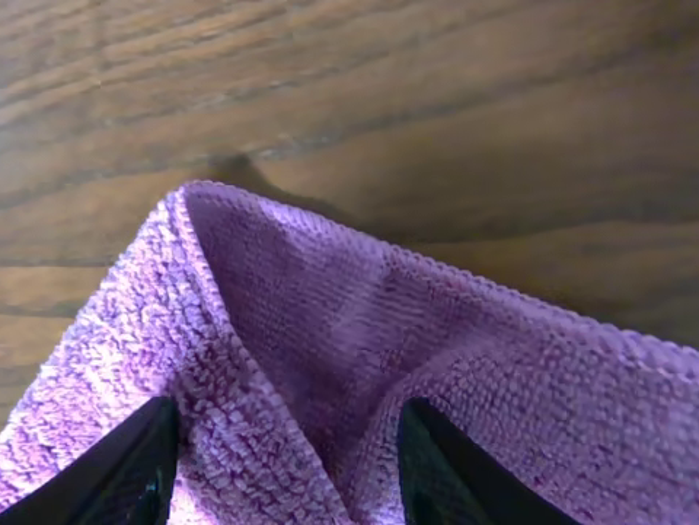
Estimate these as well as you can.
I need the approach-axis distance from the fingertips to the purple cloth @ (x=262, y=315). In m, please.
Around 0.020 meters to go.

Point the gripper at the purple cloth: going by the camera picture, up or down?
The gripper should go up.

